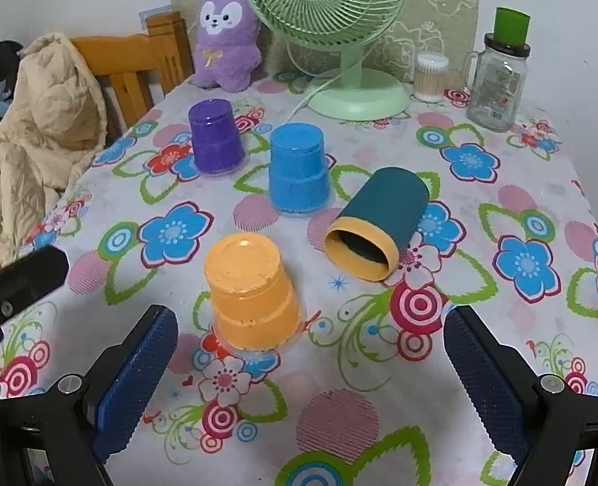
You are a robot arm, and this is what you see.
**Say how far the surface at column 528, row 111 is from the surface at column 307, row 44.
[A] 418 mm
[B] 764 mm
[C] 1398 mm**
[A]

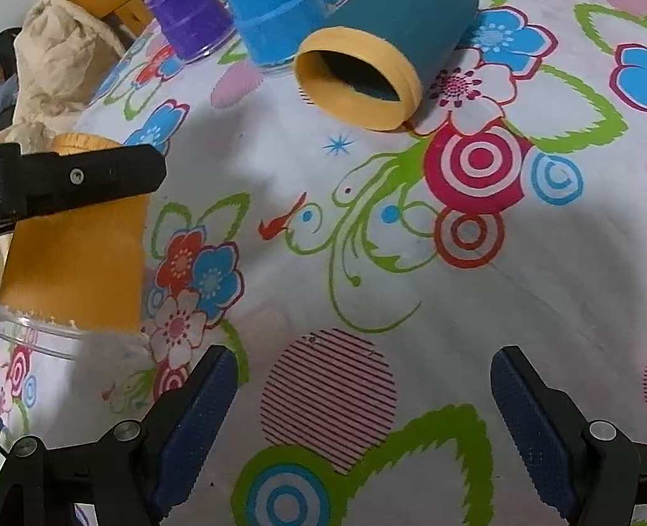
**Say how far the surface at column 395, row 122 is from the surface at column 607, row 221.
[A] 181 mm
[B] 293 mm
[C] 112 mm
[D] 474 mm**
[C]

